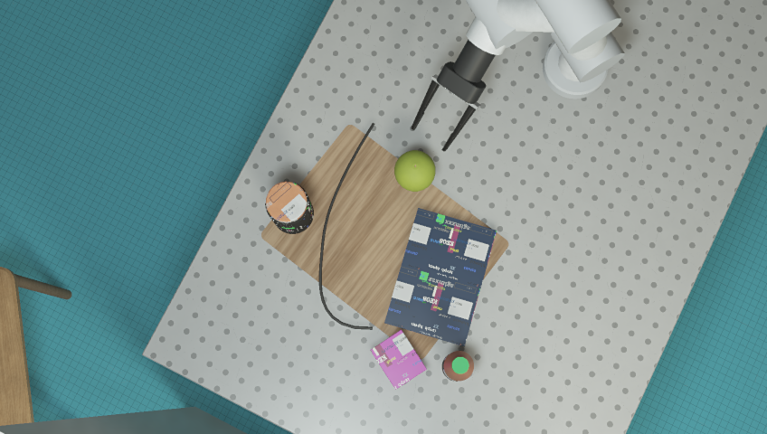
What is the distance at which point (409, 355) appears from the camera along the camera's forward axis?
1.88 meters

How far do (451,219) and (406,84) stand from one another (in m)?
0.29

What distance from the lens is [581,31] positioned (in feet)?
5.01

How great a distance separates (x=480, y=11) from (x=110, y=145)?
1.54 metres

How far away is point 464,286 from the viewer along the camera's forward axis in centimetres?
191.4

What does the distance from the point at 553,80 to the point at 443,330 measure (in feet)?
1.75

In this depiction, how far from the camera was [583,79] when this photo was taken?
1854mm

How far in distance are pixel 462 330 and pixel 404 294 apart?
0.13 metres

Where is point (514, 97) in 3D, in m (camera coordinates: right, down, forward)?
(0.261, -0.239, 1.991)

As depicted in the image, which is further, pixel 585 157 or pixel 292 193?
pixel 585 157

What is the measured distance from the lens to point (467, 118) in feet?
6.00

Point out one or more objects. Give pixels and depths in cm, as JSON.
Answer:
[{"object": "book", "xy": [440, 277], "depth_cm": 191.8}, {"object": "jar", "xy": [289, 207], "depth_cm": 181.7}]

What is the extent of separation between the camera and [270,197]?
5.971 feet

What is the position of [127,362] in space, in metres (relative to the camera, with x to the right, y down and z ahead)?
(-0.717, 0.407, 2.803)

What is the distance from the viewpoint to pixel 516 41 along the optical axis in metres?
1.77

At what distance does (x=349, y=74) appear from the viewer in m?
2.00

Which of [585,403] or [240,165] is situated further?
[240,165]
